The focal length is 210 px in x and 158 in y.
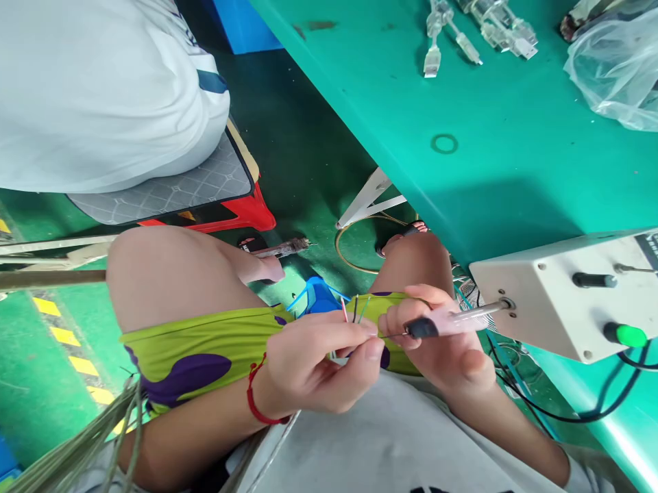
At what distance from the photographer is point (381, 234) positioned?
101.0 cm

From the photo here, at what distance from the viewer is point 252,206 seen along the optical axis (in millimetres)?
787

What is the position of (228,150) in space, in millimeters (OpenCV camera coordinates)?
(-221, -284, 485)

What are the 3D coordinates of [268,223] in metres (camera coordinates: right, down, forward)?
(-0.258, -0.133, 0.941)

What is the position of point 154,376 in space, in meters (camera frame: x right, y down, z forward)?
(-0.225, 0.223, 0.293)

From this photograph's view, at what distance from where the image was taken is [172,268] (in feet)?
1.00

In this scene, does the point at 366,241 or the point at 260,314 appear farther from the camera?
the point at 366,241

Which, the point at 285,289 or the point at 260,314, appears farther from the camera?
the point at 285,289

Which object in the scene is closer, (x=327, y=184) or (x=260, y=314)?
(x=260, y=314)

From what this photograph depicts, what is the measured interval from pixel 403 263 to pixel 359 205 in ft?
1.07

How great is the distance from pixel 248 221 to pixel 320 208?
1.164 ft

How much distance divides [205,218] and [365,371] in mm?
1080

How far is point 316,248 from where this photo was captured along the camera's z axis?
0.98 meters

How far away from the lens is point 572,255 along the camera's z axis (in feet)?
0.46

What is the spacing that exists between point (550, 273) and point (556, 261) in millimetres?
13

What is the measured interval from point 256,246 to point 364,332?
2.523 ft

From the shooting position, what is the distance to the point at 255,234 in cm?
87.7

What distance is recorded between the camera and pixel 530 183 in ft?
0.73

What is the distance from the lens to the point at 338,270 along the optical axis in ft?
3.21

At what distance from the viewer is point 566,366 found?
190mm

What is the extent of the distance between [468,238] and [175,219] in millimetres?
1129
